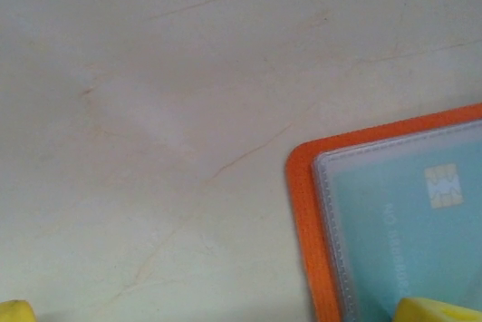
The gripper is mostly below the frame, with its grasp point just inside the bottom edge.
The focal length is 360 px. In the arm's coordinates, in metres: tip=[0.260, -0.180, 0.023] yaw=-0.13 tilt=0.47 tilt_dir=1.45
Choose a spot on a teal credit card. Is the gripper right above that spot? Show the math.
Teal credit card: at (409, 201)
Where the gripper would land: (213, 307)
Error right in the image ≈ 0.056 m
Error up in the image ≈ 0.028 m
Image right, in the arm's axes = (cos(yaw), sin(yaw)) = (cos(-0.13), sin(-0.13)) = (0.992, -0.130)
Image up, in the arm's axes = (-sin(yaw), cos(yaw)) = (0.130, 0.992)
Move = error right × image right + error up × image up = 0.056 × (0.992, -0.130) + 0.028 × (0.130, 0.992) = (0.059, 0.020) m
Goal = tip + move = (0.260, -0.180) + (0.059, 0.020) = (0.319, -0.160) m
Distance to move = √(0.059² + 0.020²) = 0.062 m
Lined up (within 0.02 m)? 0.062 ≥ 0.02, so no
